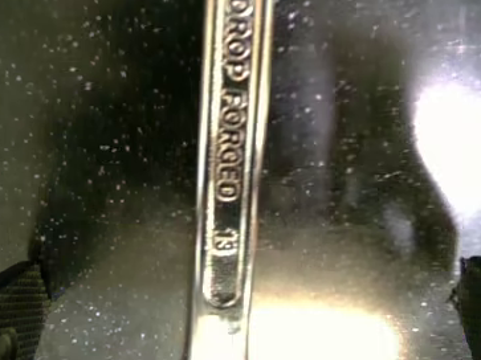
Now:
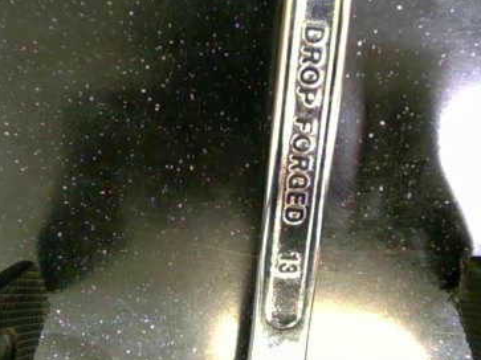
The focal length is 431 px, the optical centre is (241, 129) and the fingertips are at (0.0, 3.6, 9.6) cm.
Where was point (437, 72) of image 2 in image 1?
[371, 44]
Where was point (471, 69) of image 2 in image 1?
[403, 40]
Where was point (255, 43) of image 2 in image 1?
[186, 17]
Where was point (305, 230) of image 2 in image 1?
[239, 206]
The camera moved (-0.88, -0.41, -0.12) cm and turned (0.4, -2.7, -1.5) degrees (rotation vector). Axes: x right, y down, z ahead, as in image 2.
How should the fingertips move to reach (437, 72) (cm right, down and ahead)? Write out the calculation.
In image 1: (371, 44)
Lens distortion: small
With the camera's turn undone = (371, 44) rotated by (-0.4, 2.7, 1.5) degrees = (395, 50)
Parallax in x = 395 − 437 = -42 px
Pixels from centre = 395 − 241 = 154 px
Depth = (focal length × move right − pixels from centre × move ahead) / parallax = (431 × (-0.88) − 154 × (-0.12)) / (-42) = (-379.28 − (-18.48)) / (-42) = -360.8 / (-42) = 8.6 cm
Right of the camera = (x − centre x) × depth / focal length = (437 − 241) × 8.6 / 431 = 3.9 cm
Down from the camera = (y − centre y) × depth / focal length = (72 − 129) × 8.6 / 431 = -1.1 cm
Offset = (right, down, depth) − fingertips = (3.9, -1.1, 8.6) − (0.0, 3.6, 9.6) = (3.9, -4.7, -1.0) cm
Would the fingertips close on that exact spot? no
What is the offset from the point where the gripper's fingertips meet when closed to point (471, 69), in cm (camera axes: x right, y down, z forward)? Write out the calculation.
In image 1: (403, 40)
Lens distortion: small
With the camera's turn undone = (403, 40) rotated by (-0.4, 2.7, 1.5) degrees = (429, 46)
Parallax in x = 429 − 471 = -42 px
Pixels from centre = 429 − 241 = 188 px
Depth = (focal length × move right − pixels from centre × move ahead) / parallax = (431 × (-0.88) − 188 × (-0.12)) / (-42) = (-379.28 − (-22.56)) / (-42) = -356.72 / (-42) = 8.5 cm
Right of the camera = (x − centre x) × depth / focal length = (471 − 241) × 8.5 / 431 = 4.5 cm
Down from the camera = (y − centre y) × depth / focal length = (69 − 129) × 8.5 / 431 = -1.2 cm
Offset = (right, down, depth) − fingertips = (4.5, -1.2, 8.5) − (0.0, 3.6, 9.6) = (4.5, -4.8, -1.1) cm
Would the fingertips close on that exact spot? no
